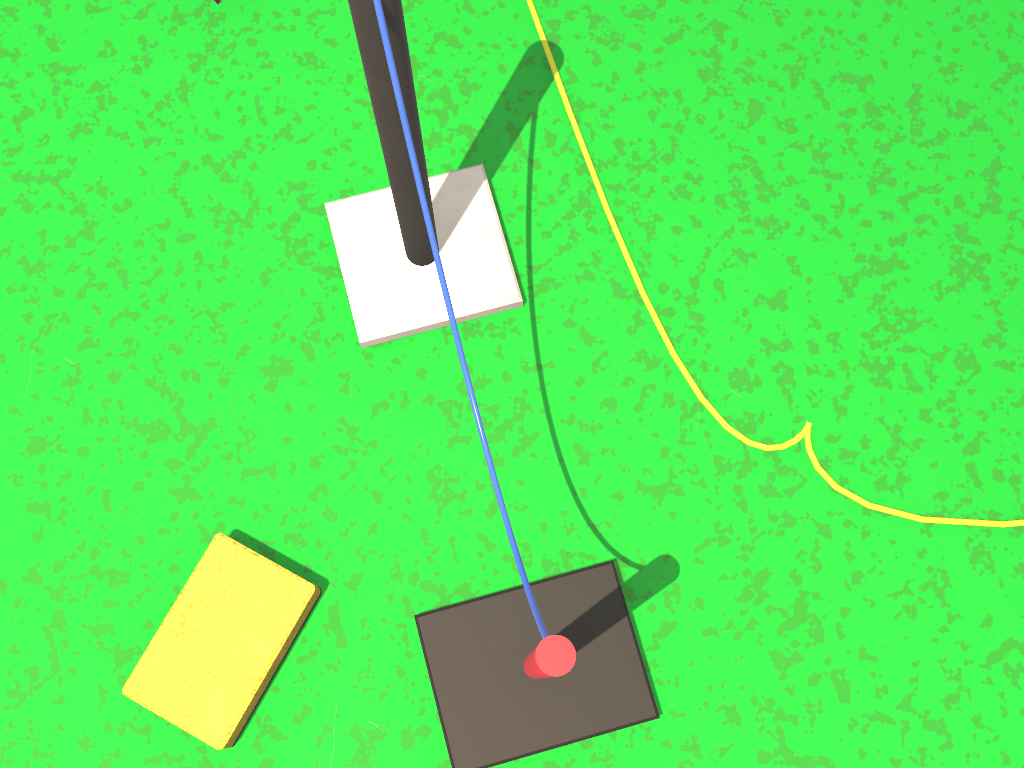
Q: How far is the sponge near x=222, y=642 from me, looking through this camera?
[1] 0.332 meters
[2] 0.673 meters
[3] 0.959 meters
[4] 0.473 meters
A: 2
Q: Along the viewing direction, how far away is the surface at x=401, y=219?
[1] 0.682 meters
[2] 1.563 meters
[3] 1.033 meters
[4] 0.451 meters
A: 1
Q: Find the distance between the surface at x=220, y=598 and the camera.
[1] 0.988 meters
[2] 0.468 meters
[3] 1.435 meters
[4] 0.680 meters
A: 4
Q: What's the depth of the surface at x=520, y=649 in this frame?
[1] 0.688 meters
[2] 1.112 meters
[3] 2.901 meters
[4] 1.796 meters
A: 1
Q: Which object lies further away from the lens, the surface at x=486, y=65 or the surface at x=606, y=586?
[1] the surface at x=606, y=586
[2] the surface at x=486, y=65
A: 2
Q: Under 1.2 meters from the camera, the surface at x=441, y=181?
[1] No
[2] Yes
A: 2
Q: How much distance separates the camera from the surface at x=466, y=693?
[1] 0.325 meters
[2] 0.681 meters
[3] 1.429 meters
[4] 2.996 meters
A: 2
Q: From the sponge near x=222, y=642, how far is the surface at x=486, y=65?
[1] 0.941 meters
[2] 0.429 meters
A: 2
